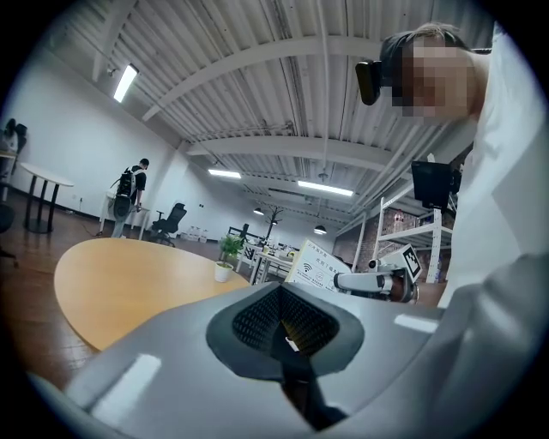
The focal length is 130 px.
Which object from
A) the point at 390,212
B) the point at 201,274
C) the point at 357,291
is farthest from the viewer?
the point at 390,212

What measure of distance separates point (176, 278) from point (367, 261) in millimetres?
3567

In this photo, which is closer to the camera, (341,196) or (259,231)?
(341,196)

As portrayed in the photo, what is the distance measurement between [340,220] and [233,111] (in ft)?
16.070

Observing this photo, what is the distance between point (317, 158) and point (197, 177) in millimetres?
4189

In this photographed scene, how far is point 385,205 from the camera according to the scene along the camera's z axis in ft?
4.762

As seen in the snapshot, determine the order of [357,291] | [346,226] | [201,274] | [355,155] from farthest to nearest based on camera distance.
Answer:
[346,226] → [355,155] → [201,274] → [357,291]

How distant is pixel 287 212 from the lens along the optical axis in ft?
17.563

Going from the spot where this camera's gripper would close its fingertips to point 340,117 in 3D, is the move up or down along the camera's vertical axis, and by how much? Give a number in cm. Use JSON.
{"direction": "up", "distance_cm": 161.2}

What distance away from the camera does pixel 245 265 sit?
4126 mm

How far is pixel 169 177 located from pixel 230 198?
8.955 ft

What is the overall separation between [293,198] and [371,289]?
4655mm

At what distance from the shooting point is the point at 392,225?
2.171 meters

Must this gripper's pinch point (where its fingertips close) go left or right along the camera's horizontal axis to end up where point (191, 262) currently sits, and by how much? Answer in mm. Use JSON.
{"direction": "left", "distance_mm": 627}

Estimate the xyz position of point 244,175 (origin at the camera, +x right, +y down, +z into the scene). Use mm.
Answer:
(-1177, -1598, 4575)

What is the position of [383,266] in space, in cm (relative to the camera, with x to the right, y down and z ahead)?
(21.0, 9.4, 20.3)

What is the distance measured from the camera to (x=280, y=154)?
241.2 centimetres

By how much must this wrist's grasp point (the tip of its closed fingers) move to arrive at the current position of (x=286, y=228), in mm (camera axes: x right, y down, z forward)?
(373, 358, 5158)

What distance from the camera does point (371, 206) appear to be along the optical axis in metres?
3.311

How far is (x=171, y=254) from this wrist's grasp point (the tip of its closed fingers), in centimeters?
106.5

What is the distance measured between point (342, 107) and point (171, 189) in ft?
15.124

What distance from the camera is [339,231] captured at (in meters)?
5.088

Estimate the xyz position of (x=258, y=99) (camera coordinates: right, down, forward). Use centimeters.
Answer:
(-29.4, -192.8, 165.3)

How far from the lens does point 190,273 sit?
64.1 cm

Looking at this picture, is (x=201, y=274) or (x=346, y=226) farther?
(x=346, y=226)

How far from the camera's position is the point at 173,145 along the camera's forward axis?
2.998m

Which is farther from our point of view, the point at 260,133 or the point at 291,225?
the point at 291,225
